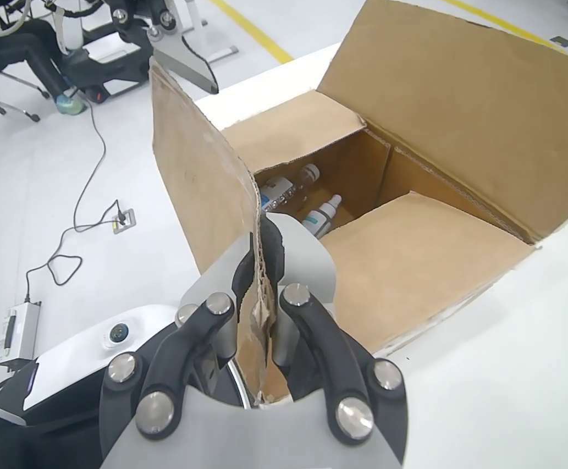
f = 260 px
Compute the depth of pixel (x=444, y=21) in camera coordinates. 24.6 centimeters
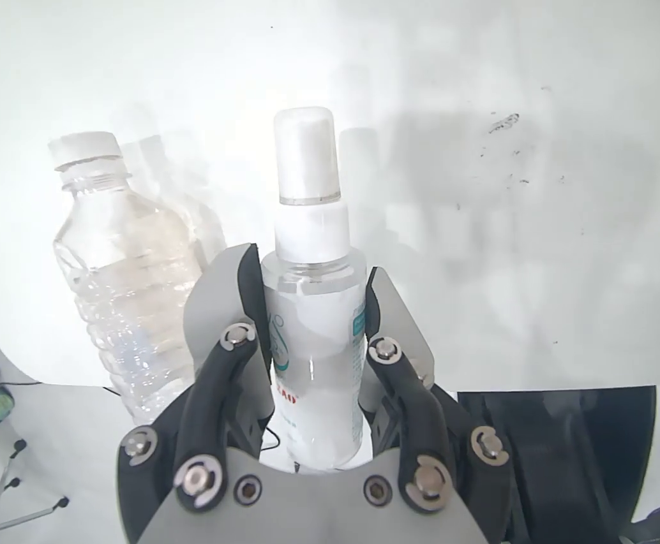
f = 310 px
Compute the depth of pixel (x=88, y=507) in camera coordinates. 162.8 centimeters
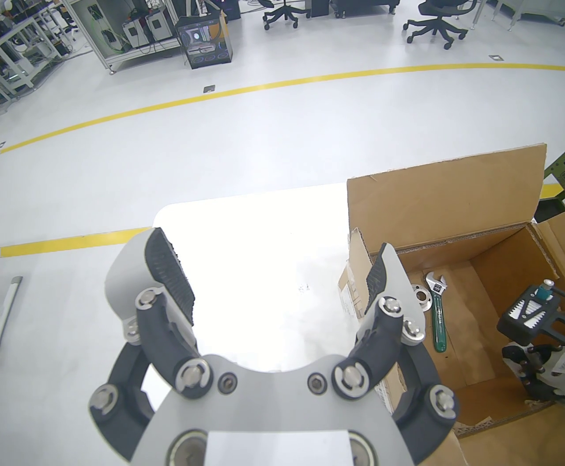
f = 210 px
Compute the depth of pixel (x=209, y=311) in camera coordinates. 46.8 centimeters
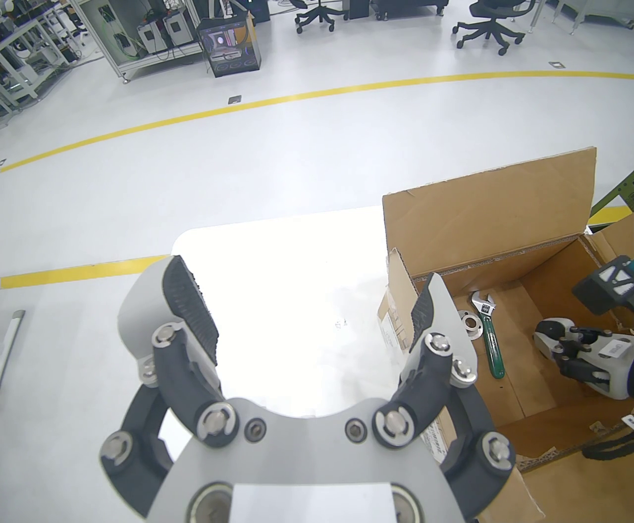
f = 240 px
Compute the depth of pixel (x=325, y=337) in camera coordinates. 45.8 centimeters
